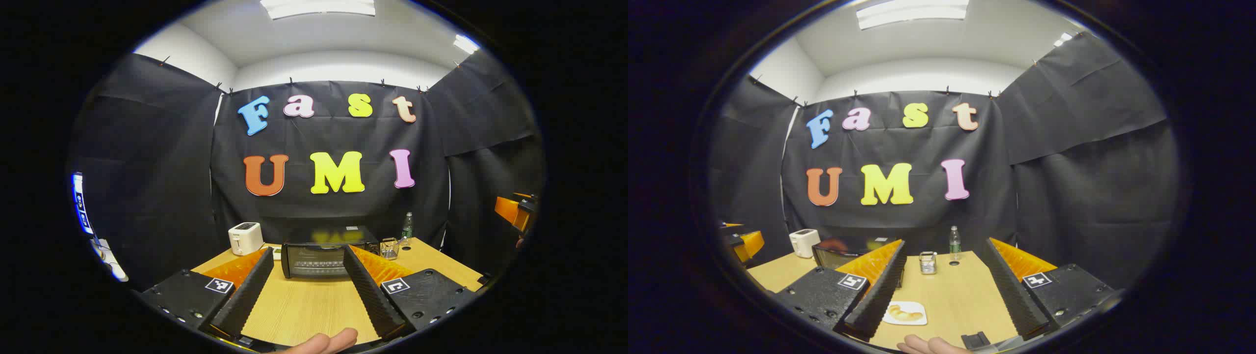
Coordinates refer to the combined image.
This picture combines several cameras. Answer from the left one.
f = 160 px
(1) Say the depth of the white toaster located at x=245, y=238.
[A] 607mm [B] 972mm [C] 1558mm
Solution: A
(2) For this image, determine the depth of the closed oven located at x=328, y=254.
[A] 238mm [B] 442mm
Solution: B
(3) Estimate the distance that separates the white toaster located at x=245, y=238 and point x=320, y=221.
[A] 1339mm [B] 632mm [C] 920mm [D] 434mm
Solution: D
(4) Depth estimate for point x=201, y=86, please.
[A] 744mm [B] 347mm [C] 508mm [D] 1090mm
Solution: A
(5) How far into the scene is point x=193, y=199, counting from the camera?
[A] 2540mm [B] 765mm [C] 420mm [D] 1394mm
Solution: B
